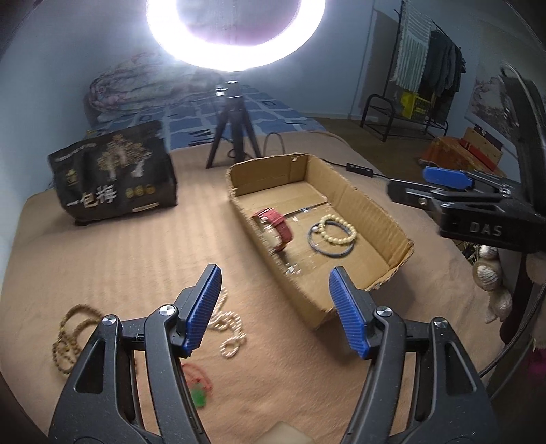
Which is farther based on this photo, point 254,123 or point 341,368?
point 254,123

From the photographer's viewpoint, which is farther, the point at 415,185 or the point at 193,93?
the point at 193,93

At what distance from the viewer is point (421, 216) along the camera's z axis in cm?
38.0

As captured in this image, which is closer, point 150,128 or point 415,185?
point 415,185

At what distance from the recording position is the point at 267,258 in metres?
0.25

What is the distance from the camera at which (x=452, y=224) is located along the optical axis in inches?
3.32

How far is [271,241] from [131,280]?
0.20m

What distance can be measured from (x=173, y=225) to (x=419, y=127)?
10.326ft

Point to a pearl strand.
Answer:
(230, 324)

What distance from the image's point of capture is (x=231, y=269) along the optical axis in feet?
0.85

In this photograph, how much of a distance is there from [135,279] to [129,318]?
5.5 centimetres

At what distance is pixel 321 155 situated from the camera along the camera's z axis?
0.52 metres

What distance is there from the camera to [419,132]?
2152 millimetres

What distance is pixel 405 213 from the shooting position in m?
0.38

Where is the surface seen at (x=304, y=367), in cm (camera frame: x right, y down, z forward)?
(3.2, 16.0, 17.8)

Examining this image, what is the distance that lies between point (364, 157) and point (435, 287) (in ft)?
4.04

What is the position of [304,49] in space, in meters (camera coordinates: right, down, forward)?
(0.249, -1.350, 1.298)

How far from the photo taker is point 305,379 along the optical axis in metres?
0.17
